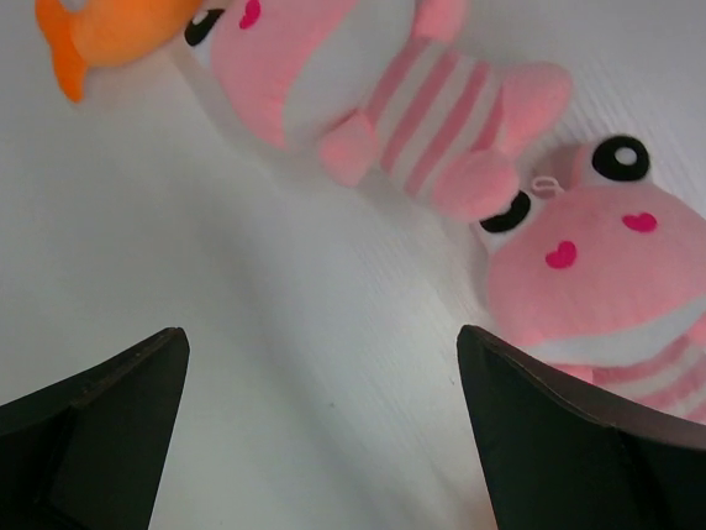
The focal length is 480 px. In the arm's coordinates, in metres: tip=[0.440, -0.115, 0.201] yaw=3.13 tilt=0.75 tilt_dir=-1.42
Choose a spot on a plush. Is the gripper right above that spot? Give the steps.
Plush: at (348, 69)
Where the gripper would land: (364, 271)
Error right in the picture ~ -0.001 m
Error up in the picture ~ 0.107 m
Picture right, in the arm's axes = (cos(yaw), sin(yaw)) = (cos(3.13), sin(3.13)) = (-1.000, 0.012)
Picture up, in the arm's axes = (-sin(yaw), cos(yaw)) = (-0.012, -1.000)
Move = error right * picture right + error up * picture up = -0.001 * (-1.000, 0.012) + 0.107 * (-0.012, -1.000) = (0.000, -0.107) m
New position = tip + move = (0.440, -0.115) + (0.000, -0.107) = (0.440, -0.222) m
Distance to move = sqrt(0.000**2 + (-0.107)**2) = 0.107 m
Lined up (within 0.02 m)? 0.107 >= 0.02, so no
